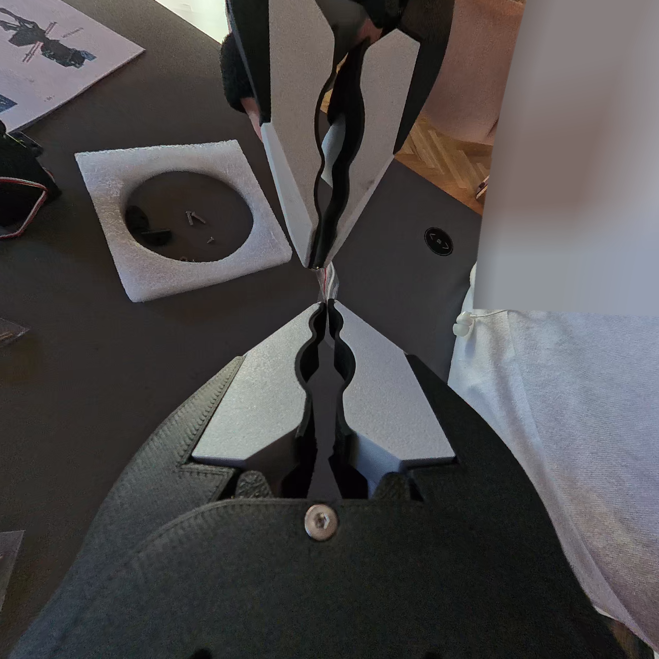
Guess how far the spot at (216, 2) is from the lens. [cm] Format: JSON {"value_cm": 162.1}
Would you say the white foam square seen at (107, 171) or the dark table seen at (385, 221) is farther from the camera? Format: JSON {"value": "dark table"}
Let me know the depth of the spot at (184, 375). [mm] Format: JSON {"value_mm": 180}
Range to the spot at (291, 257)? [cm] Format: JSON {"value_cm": 22.5}
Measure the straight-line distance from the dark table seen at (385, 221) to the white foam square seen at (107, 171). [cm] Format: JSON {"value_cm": 23.0}
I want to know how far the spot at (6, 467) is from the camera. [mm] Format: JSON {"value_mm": 141}
